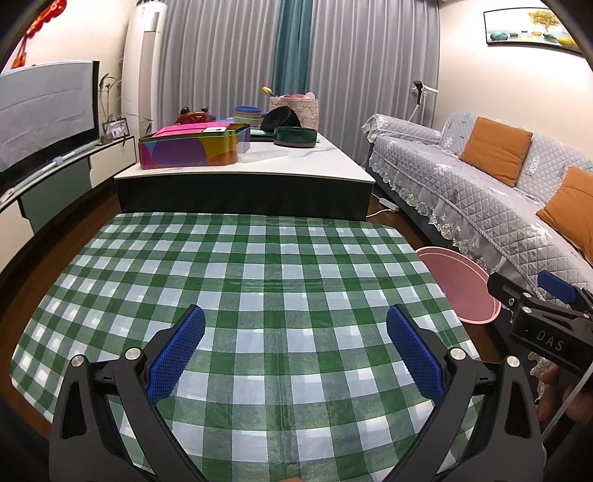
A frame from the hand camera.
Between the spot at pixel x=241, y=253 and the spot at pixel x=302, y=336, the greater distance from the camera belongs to the spot at pixel x=241, y=253.
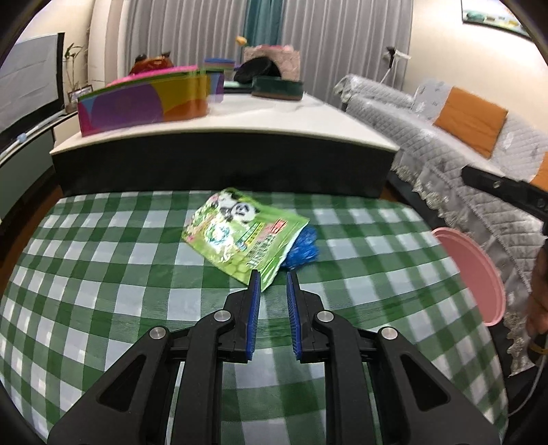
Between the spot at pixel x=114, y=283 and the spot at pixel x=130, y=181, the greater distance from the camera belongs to the spot at pixel x=130, y=181.
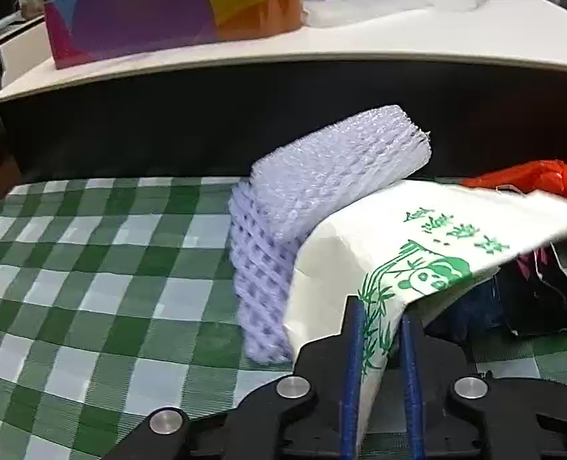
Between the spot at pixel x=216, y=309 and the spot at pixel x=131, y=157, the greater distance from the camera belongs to the spot at pixel x=131, y=157.
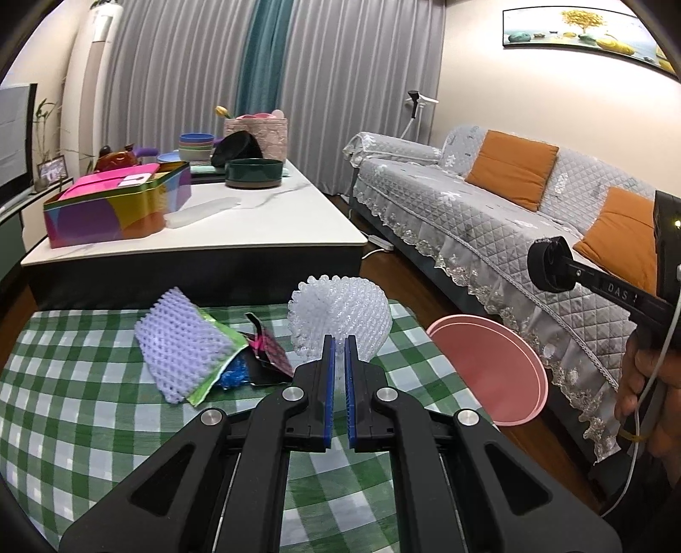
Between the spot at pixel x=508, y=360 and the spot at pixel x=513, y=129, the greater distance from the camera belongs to the spot at pixel x=513, y=129.
